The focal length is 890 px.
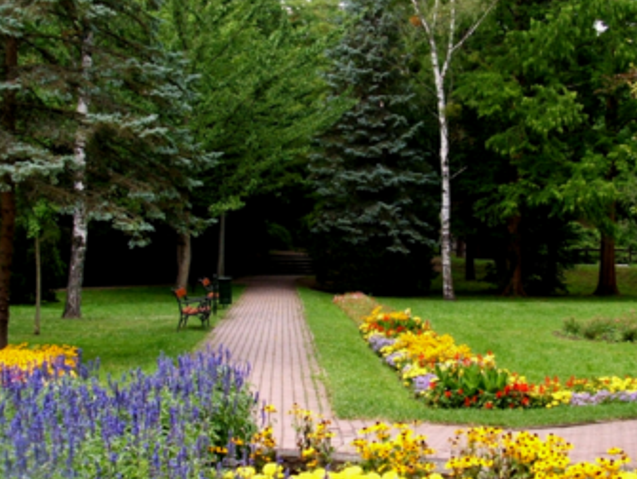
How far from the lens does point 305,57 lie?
87.2ft

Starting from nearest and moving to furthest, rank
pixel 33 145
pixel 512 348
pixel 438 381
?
pixel 438 381, pixel 33 145, pixel 512 348

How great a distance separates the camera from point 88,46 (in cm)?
1252

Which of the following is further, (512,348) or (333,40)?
(333,40)

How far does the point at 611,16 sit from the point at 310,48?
9051 millimetres

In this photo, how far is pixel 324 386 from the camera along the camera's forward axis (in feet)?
35.7

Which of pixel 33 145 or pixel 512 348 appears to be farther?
pixel 512 348

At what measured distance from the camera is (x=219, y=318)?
2020cm

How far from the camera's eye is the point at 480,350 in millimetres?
14654

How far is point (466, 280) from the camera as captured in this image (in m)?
37.5

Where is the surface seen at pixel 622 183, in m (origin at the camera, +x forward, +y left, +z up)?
(26.40, -9.27, 1.71)

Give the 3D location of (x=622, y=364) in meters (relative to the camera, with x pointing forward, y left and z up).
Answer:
(12.87, -4.52, -1.85)

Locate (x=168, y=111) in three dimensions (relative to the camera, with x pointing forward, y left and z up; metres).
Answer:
(13.56, 2.25, 1.94)

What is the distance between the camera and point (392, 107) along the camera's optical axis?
94.7ft

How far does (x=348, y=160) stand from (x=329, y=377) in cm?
1764

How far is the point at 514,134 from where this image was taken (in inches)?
1078

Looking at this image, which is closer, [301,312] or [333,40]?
[301,312]

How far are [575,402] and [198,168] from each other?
7448 mm

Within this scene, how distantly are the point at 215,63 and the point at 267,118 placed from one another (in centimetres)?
278

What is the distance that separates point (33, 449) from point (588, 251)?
43222mm

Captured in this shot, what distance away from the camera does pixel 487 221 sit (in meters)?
30.4

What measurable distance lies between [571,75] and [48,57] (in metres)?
19.2

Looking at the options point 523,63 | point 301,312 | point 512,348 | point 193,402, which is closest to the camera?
point 193,402
